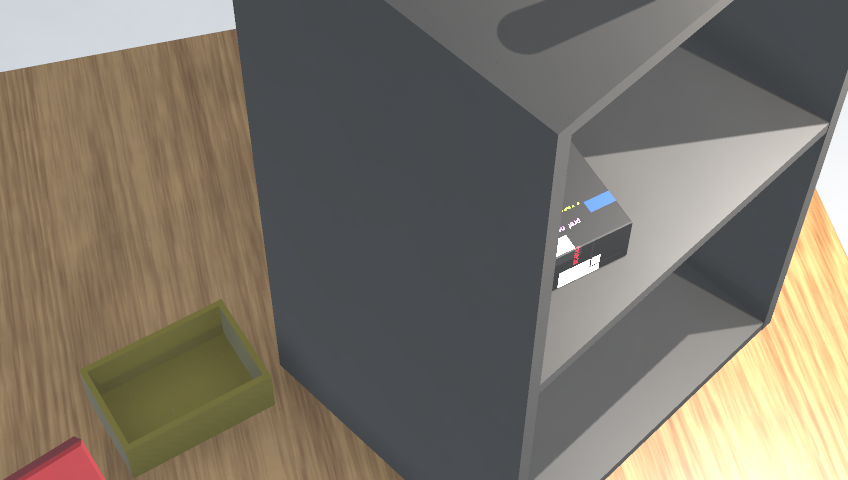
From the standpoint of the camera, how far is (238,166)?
1403 millimetres

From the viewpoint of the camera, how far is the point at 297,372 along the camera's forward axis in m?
1.280

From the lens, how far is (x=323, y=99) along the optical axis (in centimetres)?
94.9

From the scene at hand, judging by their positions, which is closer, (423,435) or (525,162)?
(525,162)

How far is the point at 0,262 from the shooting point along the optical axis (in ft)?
4.429

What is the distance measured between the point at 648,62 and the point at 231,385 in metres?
0.570

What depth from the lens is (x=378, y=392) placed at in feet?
3.855

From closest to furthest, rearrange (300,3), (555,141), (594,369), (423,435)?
(555,141) < (300,3) < (423,435) < (594,369)

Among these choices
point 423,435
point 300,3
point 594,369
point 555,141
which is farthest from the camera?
point 594,369

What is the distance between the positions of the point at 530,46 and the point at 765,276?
0.513 metres

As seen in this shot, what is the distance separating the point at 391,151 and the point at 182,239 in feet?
1.552

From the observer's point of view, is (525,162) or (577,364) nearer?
(525,162)

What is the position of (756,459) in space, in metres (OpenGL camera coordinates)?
(0.243, -0.161, -1.258)

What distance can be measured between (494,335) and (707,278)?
1.320 ft

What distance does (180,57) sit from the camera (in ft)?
4.811

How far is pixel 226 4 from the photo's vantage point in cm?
265.6

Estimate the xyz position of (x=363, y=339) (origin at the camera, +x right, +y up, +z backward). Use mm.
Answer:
(-40, -66, -1133)

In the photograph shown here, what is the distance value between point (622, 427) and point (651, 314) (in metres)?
0.101

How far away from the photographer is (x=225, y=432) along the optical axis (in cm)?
126.8

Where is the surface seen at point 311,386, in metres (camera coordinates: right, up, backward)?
(-0.083, -0.109, -1.276)

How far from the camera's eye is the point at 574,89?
0.799 metres

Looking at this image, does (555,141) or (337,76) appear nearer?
(555,141)

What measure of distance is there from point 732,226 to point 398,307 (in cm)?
32.3
